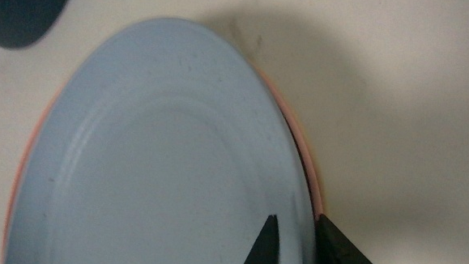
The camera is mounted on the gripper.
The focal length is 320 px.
Along the tool axis, the plate at pixel column 163, row 160 sits beyond the tool tip by 0.065 meters.
Horizontally, the plate at pixel column 163, row 160 is offset from the gripper to the left.
